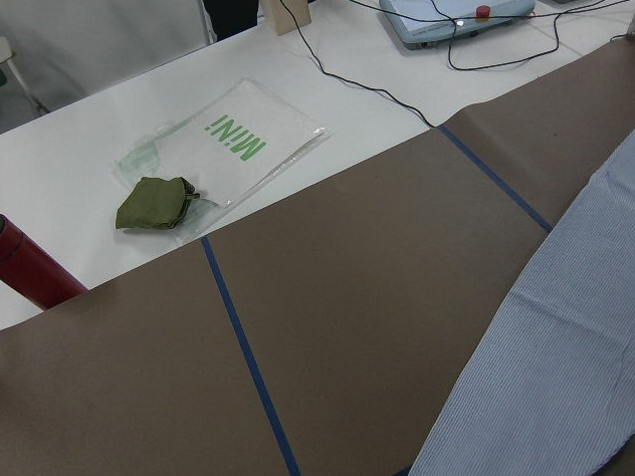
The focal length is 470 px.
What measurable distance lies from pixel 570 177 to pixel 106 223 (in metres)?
0.778

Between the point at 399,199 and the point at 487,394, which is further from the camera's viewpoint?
the point at 399,199

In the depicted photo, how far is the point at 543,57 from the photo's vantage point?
0.944m

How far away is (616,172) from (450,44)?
1.755 feet

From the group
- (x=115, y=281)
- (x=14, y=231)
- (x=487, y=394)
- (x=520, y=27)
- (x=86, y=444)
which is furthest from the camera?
(x=520, y=27)

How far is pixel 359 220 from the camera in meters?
0.646

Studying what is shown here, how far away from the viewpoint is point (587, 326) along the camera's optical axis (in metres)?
0.505

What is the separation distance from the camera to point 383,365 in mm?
521

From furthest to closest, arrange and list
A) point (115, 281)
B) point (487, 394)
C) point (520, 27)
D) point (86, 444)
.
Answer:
point (520, 27), point (115, 281), point (86, 444), point (487, 394)

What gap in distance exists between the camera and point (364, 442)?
0.477m

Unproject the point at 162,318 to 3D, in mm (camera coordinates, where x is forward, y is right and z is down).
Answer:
(608, -202, 105)

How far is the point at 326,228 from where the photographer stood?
25.51 inches

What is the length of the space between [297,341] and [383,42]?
0.786 m

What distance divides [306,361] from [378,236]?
192mm

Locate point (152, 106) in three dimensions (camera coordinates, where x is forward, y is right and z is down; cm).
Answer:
(107.4, -37.9, -30.1)

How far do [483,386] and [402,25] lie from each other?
2.747 feet

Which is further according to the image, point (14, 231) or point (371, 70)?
point (371, 70)

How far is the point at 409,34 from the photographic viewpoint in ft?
3.334

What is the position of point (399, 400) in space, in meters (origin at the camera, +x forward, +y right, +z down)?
(0.495, 0.087, 0.172)

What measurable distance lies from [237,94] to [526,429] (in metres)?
0.862

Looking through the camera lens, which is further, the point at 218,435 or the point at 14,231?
the point at 14,231

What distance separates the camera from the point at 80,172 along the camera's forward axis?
38.48 inches

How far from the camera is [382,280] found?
0.584m
